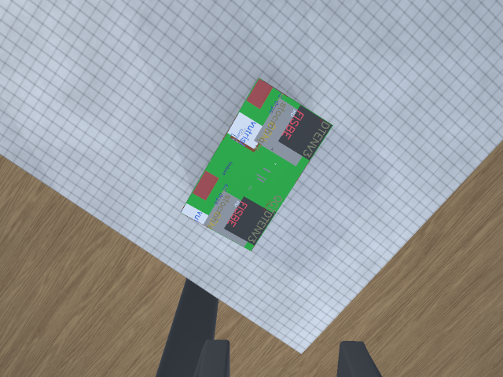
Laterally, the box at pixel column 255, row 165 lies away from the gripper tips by 0.2 inches to the left.
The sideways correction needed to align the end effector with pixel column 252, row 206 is 0.3 inches to the left.
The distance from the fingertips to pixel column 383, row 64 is 16.4 inches.
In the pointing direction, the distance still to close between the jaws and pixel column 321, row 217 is 14.3 inches.
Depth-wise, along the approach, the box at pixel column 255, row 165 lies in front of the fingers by 10.5 inches.
